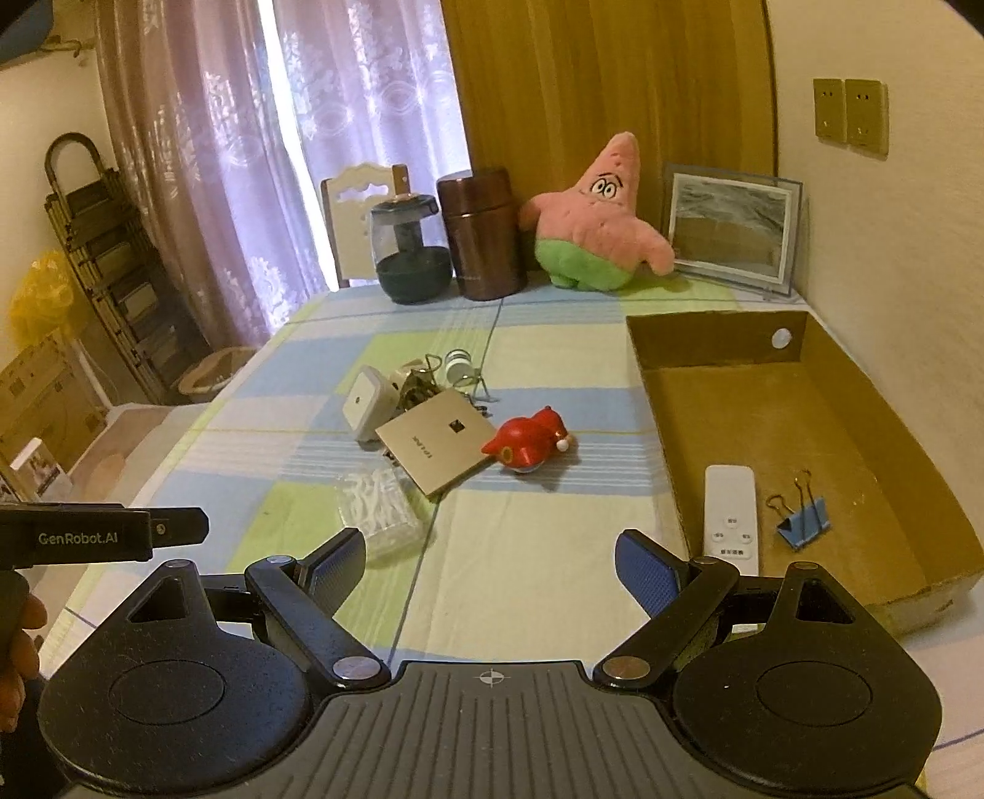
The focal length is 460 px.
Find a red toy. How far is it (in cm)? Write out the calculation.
Location: (524, 442)
Endpoints: (512, 418), (540, 465)
Apparent span = √((540 − 512)² + (465 − 418)²) = 55 px
True span ≈ 4.6 cm
Distance from the camera = focal length × true span ÷ apparent span = 460 × 4.6 ÷ 55 = 38.5 cm
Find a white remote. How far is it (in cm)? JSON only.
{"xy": [729, 509], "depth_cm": 28.5}
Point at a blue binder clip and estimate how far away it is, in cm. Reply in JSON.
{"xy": [801, 525], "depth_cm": 26.4}
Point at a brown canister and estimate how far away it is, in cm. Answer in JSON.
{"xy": [476, 201], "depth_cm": 59.8}
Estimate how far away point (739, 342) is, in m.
0.43
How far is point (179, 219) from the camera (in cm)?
157.4
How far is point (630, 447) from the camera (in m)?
0.38
